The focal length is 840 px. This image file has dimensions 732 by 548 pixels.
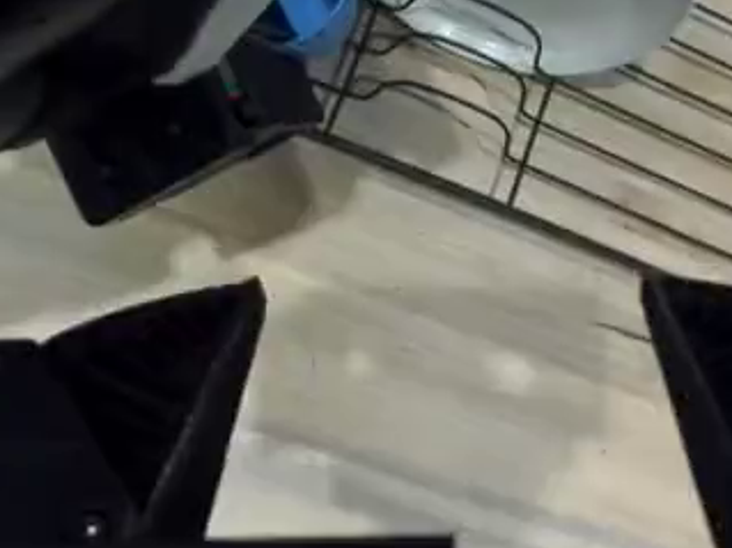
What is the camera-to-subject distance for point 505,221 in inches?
18.89

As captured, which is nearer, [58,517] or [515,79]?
[58,517]

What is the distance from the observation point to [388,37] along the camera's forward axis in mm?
472

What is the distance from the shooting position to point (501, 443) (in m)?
0.477

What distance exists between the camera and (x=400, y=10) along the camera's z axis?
0.457 m

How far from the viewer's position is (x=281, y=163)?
46.5 centimetres

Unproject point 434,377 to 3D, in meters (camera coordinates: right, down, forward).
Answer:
(0.039, 0.058, 0.473)

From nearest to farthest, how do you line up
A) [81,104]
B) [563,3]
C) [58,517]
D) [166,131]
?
[58,517] → [81,104] → [166,131] → [563,3]

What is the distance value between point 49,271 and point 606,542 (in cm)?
34.2

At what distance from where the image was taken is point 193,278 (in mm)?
459

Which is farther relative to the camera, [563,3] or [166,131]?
[563,3]

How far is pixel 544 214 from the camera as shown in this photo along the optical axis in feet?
1.577

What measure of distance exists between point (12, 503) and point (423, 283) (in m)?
0.363

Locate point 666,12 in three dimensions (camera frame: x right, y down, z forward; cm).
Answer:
(14.9, -13.0, 39.9)

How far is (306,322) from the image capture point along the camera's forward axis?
0.466 metres

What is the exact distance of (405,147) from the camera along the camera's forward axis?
0.473 m

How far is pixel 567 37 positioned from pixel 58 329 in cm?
31.1

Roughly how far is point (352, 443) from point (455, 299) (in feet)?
0.321

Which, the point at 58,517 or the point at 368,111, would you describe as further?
the point at 368,111

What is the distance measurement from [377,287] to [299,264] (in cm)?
4.5

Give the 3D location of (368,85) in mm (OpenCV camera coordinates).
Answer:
(2, -107, 471)

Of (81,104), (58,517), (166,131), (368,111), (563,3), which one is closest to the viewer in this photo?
(58,517)

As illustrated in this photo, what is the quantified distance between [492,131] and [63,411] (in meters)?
0.379
